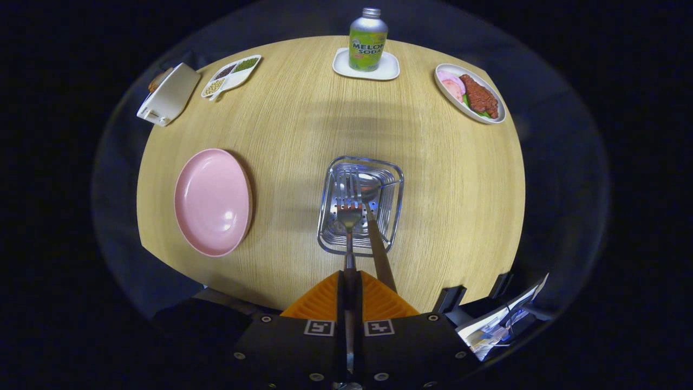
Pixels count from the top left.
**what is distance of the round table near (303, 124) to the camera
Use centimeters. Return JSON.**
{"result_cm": 26.6}

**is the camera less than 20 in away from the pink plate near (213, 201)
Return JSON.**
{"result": true}

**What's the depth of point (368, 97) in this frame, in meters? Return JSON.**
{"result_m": 0.265}

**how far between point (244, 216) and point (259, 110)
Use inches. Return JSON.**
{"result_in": 9.0}

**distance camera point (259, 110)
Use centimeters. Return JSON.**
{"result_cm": 26.2}

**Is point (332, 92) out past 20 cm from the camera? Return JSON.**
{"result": true}

